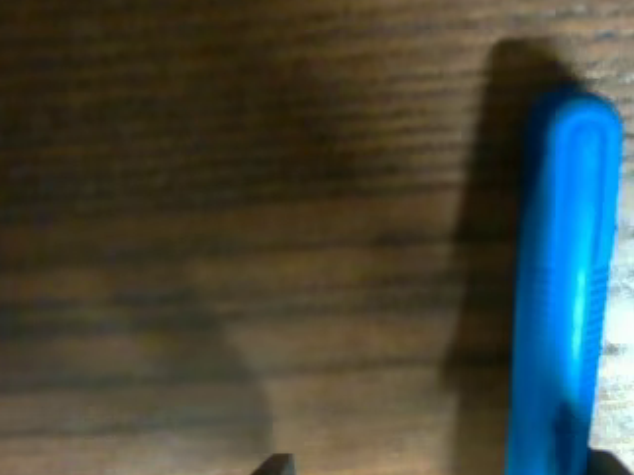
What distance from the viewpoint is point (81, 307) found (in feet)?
0.32

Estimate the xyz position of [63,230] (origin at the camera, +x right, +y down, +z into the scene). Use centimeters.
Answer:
(-3.4, -0.1, 9.3)

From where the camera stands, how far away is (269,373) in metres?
0.10

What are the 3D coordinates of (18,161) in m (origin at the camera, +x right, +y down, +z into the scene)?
(-0.038, -0.010, 0.090)

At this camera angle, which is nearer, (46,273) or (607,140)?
(607,140)

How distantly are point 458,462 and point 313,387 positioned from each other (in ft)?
0.09

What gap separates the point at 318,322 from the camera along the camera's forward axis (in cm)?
9.5

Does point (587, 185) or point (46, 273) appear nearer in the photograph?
point (587, 185)

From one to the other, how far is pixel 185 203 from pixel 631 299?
65mm

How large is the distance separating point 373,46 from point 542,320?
41 mm

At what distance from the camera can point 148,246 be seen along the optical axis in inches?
3.66

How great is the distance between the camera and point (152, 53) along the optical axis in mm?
82

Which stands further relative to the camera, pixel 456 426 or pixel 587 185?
pixel 456 426

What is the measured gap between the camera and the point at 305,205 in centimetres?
8.8

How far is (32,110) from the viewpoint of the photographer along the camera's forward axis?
0.09 meters

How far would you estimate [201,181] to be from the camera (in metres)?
0.09

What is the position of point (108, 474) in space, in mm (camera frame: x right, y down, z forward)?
(-34, 39, 111)

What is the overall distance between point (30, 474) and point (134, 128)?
0.06 metres

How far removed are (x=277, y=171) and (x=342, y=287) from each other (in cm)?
1.9

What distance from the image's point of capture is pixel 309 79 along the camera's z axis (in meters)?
0.08
